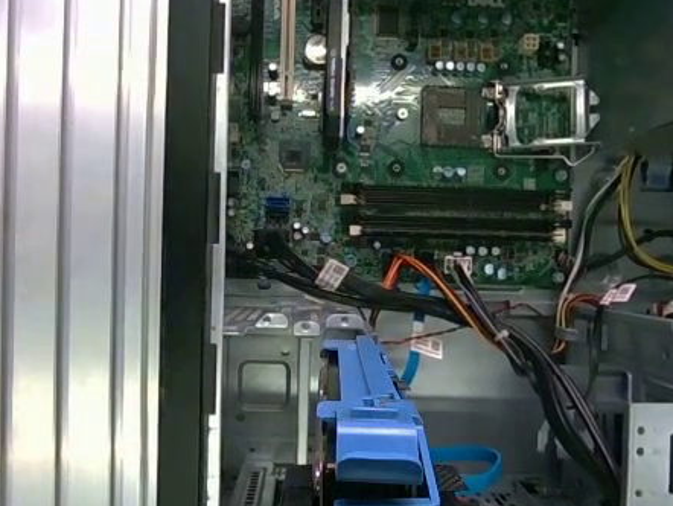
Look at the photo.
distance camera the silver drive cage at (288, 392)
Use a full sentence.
Seen from the camera, the silver drive cage at (288, 392) lies at a depth of 43.6 centimetres.
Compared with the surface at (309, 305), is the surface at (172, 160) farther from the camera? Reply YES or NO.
NO
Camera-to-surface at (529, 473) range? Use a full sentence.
The camera sees the surface at (529, 473) at a depth of 44.7 centimetres.
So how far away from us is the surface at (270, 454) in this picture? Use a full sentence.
The z-distance from the camera to the surface at (270, 454) is 43.3 centimetres.
